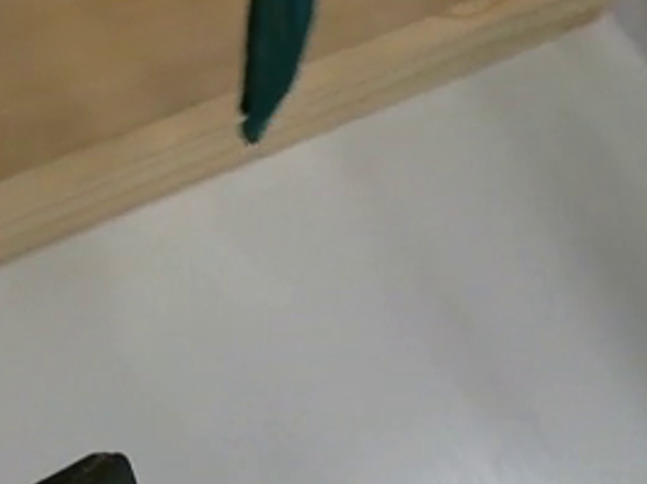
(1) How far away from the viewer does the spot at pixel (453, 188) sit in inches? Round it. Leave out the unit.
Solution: 21
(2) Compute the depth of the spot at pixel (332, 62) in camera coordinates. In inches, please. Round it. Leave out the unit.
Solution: 20
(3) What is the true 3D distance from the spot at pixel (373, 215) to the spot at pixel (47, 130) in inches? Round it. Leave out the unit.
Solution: 7
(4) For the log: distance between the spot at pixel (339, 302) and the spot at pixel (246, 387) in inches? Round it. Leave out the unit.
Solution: 3
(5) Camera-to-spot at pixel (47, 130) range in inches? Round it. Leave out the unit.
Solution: 20
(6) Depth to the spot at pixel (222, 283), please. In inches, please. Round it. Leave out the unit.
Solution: 20
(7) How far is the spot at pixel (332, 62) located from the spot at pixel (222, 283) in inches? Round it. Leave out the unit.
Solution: 5
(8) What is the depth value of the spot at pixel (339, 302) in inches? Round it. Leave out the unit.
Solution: 20
